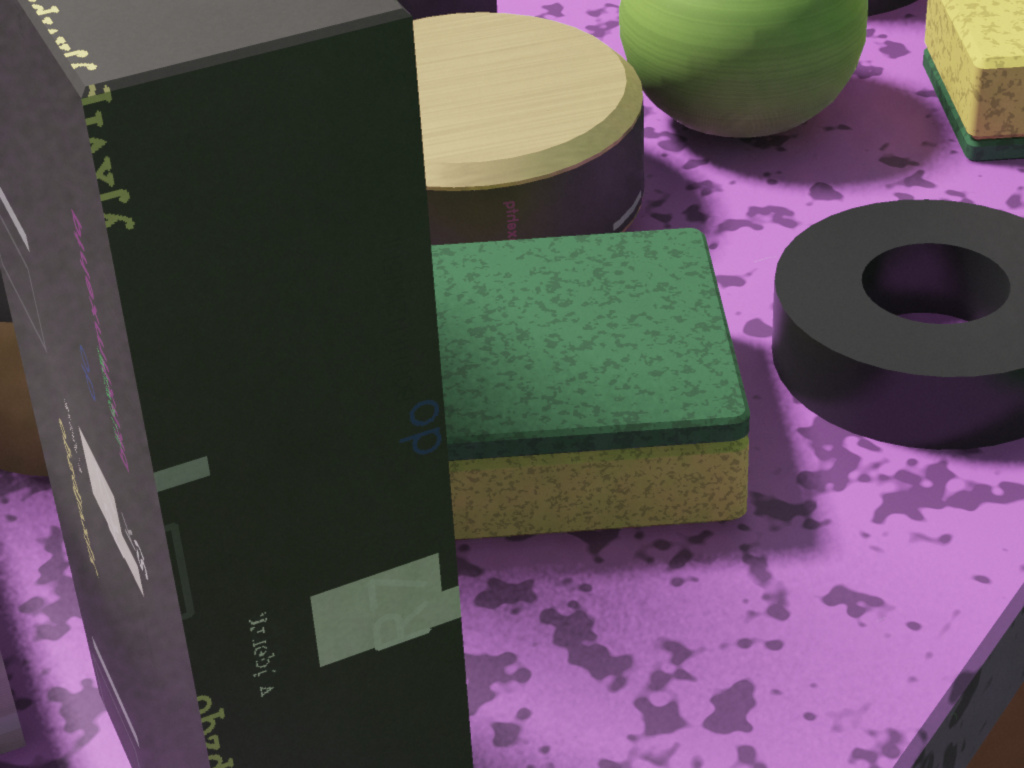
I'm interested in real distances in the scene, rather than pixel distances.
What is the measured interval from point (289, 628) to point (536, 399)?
149 millimetres

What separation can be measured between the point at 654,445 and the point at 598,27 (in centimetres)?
22.8

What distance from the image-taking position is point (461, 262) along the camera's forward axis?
1.445 feet

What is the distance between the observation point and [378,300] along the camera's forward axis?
23.5 centimetres

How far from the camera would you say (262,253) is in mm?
225

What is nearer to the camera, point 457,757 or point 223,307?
point 223,307

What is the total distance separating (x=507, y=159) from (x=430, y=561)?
0.699 feet

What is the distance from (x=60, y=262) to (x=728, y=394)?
0.17 m

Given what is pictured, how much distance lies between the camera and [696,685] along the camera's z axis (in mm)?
371

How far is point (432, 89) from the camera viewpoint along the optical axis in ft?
1.60

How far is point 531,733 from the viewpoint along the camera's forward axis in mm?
364

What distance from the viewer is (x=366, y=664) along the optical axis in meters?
0.27

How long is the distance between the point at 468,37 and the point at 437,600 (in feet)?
0.89

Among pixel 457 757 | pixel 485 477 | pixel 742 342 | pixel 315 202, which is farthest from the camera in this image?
pixel 742 342

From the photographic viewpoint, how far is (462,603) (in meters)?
0.39

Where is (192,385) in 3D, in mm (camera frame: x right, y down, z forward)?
(-36, 0, 230)

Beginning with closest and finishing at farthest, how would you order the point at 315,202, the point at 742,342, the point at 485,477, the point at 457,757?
the point at 315,202, the point at 457,757, the point at 485,477, the point at 742,342

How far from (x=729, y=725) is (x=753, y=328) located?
0.12m

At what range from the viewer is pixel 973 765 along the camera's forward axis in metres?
1.60

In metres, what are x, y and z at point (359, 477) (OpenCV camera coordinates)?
(-0.019, 0.012, 0.248)

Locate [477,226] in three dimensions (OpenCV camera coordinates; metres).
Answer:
(-0.008, -0.036, 0.465)

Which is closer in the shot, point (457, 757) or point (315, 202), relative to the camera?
point (315, 202)
